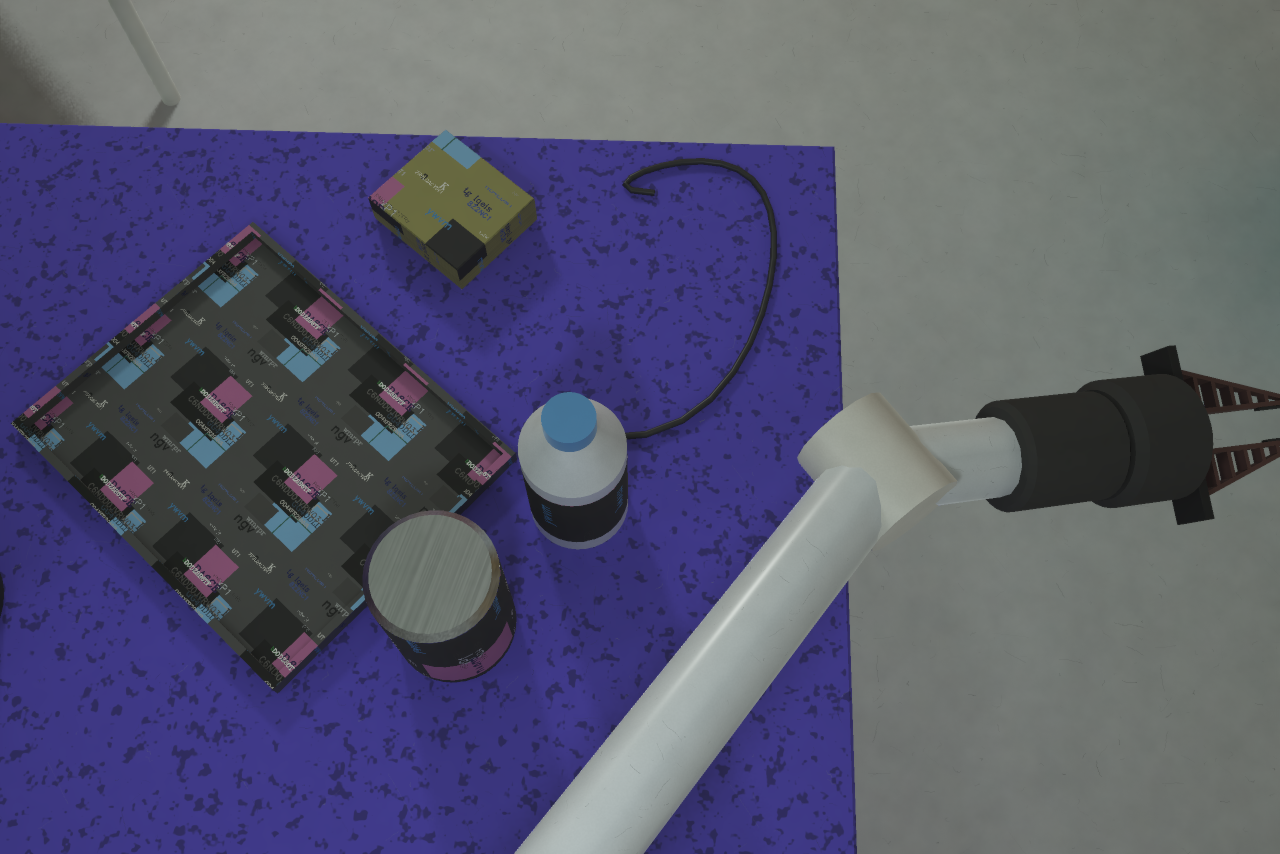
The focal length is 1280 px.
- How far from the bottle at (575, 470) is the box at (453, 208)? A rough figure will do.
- 10 inches.
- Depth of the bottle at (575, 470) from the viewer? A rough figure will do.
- 28 inches.
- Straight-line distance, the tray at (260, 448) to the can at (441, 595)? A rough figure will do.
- 9 inches.
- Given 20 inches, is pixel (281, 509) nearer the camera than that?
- No.
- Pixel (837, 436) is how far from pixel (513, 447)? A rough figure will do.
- 11 inches.
